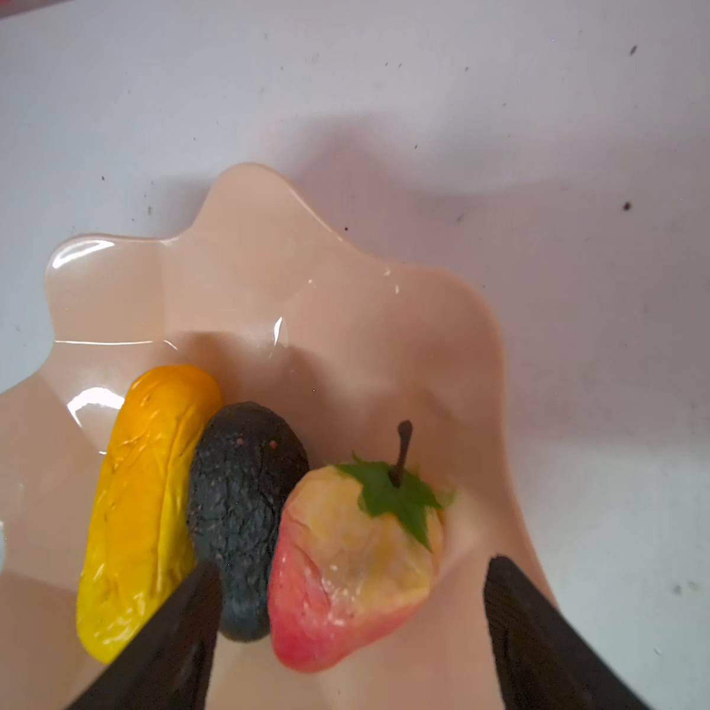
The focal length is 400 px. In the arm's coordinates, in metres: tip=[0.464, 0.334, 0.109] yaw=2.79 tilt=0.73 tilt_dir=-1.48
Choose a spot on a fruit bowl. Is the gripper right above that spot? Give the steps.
Fruit bowl: pixel (231, 277)
Where the gripper would land: (378, 546)
Gap right in the picture ≈ -0.076 m
Gap up in the picture ≈ 0.099 m
Picture right, in the arm's axes = (cos(yaw), sin(yaw)) = (cos(2.79), sin(2.79)) = (-0.939, 0.344)
Picture up, in the arm's axes = (-sin(yaw), cos(yaw)) = (-0.344, -0.939)
Move = gap right × picture right + gap up × picture up = -0.076 × (-0.939, 0.344) + 0.099 × (-0.344, -0.939) = (0.037, -0.119) m
New position = tip + move = (0.464, 0.334) + (0.037, -0.119) = (0.501, 0.215) m
Distance to move = √(0.037² + (-0.119)²) = 0.125 m
Lined up (within 0.02 m)? 0.125 ≥ 0.02, so no
